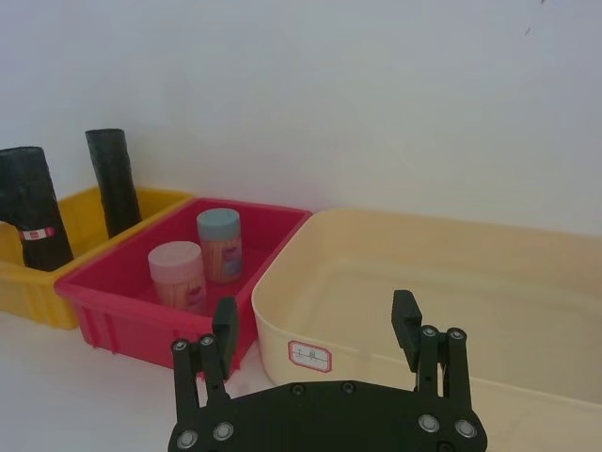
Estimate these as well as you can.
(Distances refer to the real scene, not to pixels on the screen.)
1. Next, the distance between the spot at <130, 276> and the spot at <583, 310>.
Estimated: 499 millimeters.
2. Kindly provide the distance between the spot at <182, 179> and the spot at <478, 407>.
I'd say 463 millimeters.
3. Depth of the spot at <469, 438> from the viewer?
Somewhere near 98 millimeters.
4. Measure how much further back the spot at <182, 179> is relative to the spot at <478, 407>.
About 316 millimeters.
